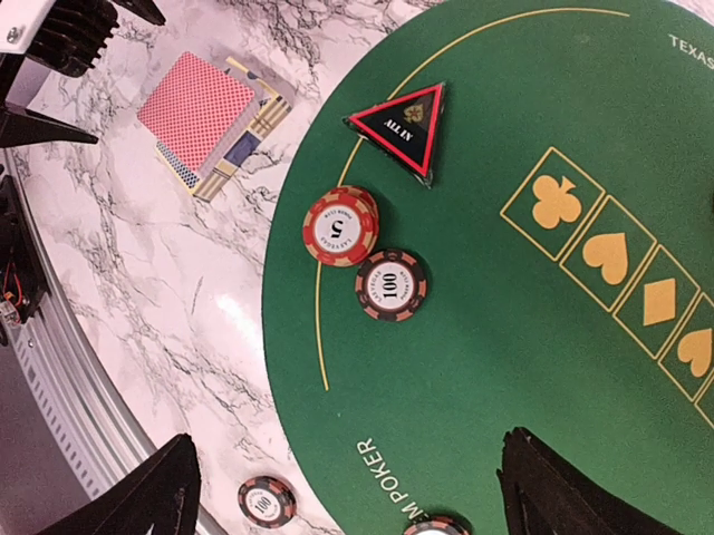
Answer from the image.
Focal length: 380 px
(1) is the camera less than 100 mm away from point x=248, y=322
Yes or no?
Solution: No.
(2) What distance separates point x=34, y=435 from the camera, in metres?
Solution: 0.308 m.
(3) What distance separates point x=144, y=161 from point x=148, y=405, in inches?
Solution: 7.8 in.
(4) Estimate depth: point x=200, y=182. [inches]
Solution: 9.4 in.
